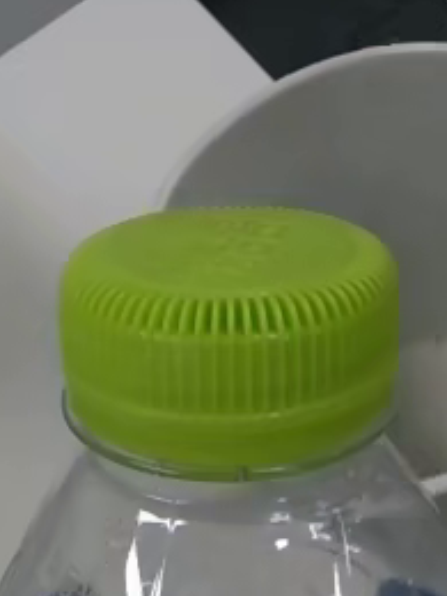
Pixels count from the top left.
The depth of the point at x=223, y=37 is 792 mm.
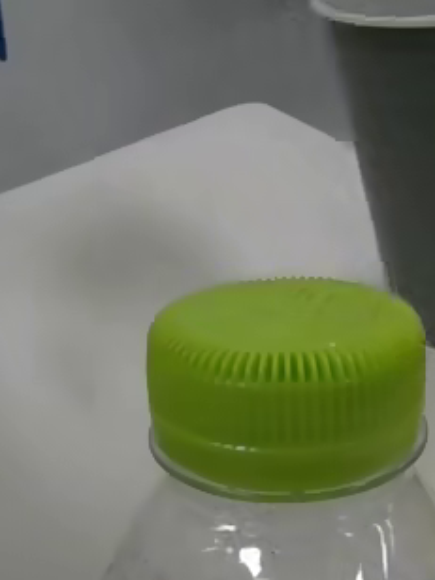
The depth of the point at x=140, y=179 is 906 mm.
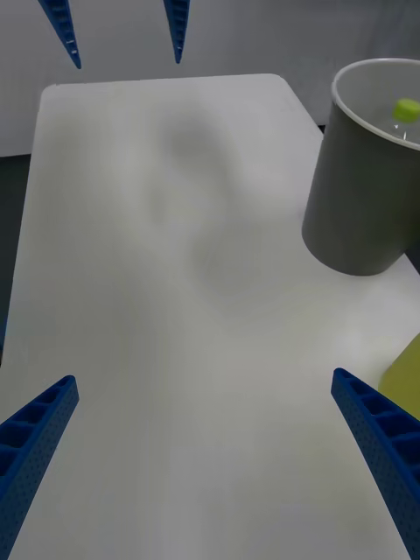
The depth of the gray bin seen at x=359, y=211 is 421 mm.
